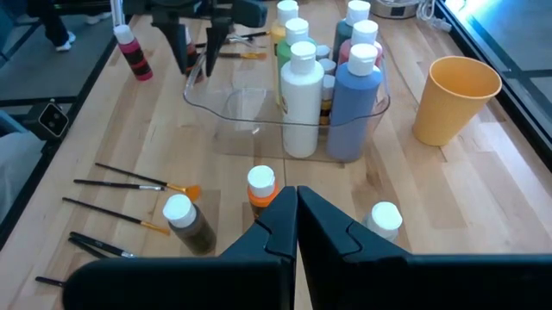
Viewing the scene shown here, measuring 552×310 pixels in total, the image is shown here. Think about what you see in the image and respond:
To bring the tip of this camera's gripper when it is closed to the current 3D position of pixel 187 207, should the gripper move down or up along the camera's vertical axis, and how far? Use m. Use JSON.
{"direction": "down", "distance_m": 0.033}

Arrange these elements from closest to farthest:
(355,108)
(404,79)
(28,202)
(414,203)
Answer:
(355,108) → (414,203) → (28,202) → (404,79)

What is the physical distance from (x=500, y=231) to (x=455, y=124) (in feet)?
0.461

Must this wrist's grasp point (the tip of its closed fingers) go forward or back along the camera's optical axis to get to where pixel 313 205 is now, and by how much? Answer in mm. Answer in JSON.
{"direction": "back", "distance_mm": 23}

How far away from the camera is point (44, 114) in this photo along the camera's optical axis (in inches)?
16.66

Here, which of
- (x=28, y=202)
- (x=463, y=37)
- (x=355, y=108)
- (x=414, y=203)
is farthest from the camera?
(x=463, y=37)

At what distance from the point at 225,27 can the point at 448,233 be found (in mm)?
388

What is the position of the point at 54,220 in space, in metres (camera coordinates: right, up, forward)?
(-0.296, -0.091, 0.369)

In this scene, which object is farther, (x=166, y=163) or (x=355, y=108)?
(x=166, y=163)

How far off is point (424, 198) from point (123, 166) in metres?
0.431

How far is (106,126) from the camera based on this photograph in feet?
1.545

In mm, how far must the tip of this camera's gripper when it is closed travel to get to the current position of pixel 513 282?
77

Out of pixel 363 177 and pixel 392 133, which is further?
pixel 392 133

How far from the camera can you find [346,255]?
59 millimetres

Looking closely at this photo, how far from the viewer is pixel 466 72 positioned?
1.203ft

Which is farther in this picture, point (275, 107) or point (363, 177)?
point (275, 107)

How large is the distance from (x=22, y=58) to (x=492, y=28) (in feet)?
11.548

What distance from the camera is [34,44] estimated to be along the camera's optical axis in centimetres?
218.1

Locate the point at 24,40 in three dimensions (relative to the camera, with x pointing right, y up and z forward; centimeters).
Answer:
(-202.3, 91.6, 222.2)

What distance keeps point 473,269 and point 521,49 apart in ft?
8.416

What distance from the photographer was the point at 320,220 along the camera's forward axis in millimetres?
76

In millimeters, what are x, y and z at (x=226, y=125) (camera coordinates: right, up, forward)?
(-69, 40, 394)

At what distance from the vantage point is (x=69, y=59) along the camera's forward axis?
6.666 ft

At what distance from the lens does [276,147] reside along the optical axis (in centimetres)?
39.7

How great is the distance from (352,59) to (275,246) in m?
0.261

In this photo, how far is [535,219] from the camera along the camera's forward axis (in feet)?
1.105

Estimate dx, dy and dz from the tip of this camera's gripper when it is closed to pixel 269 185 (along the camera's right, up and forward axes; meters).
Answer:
(-0.016, -0.013, 0.165)
